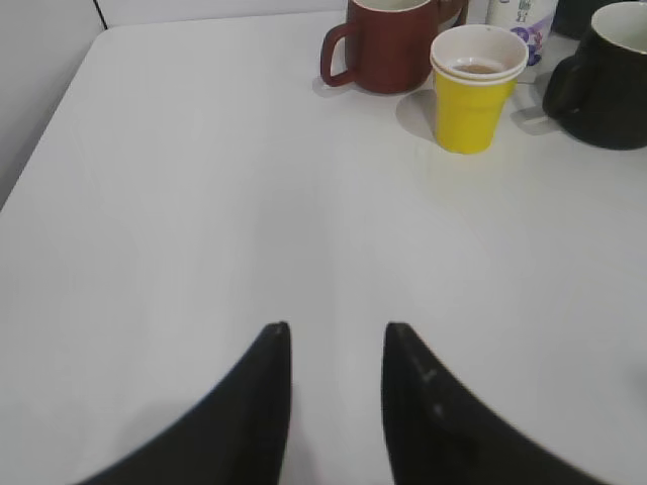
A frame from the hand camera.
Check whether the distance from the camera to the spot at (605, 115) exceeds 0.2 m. Yes.
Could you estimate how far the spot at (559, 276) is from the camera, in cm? 33.1 cm.
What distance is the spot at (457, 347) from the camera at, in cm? 30.2 cm.
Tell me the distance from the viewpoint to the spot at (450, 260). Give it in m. 0.346 m.
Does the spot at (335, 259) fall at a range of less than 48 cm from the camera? Yes.
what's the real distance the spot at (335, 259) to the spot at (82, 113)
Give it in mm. 316 mm.
